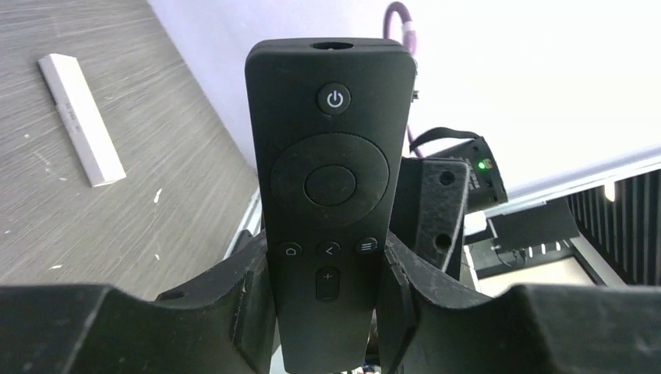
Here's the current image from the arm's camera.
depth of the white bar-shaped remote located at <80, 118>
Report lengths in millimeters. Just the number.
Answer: 377
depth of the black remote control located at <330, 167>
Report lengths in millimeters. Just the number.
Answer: 92
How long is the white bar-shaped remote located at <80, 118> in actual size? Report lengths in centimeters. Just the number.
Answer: 15.5
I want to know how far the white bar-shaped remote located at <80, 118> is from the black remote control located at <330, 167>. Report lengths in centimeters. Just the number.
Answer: 40.8
